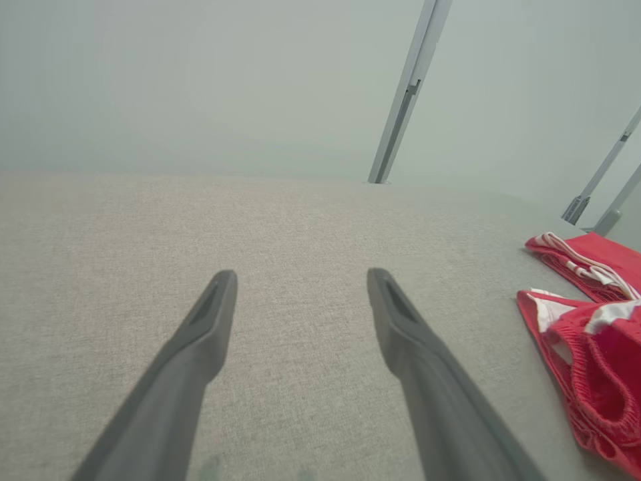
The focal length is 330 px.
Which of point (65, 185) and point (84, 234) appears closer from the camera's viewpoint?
point (84, 234)

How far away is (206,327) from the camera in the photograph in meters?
0.081

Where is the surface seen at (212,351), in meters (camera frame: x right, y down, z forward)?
(-0.027, 0.027, 0.080)

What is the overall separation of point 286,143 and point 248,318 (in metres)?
0.550

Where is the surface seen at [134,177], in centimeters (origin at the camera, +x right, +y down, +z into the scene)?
(-21.8, -7.4, 37.3)

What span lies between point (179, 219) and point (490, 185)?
0.984 m

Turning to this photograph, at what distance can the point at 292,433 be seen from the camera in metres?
0.178

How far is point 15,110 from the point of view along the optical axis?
48.2 cm

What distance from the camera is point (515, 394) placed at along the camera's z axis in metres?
0.240

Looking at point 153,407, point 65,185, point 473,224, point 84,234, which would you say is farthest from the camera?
point 473,224

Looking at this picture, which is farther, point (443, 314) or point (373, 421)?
point (443, 314)

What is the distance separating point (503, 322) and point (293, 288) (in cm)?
19.0

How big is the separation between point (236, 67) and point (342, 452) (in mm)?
612

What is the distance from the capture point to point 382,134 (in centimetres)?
79.6

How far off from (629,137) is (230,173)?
1317mm

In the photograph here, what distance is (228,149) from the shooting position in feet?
2.180

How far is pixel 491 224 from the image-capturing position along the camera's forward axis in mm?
472

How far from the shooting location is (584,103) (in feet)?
3.120

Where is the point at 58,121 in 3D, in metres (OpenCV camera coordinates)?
(-0.439, -0.200, 0.516)

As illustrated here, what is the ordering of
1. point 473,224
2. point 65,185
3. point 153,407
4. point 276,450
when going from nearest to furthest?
1. point 153,407
2. point 276,450
3. point 65,185
4. point 473,224

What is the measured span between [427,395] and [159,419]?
5.2 centimetres

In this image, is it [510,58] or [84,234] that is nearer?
[84,234]

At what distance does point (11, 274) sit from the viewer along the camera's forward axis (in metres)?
0.214
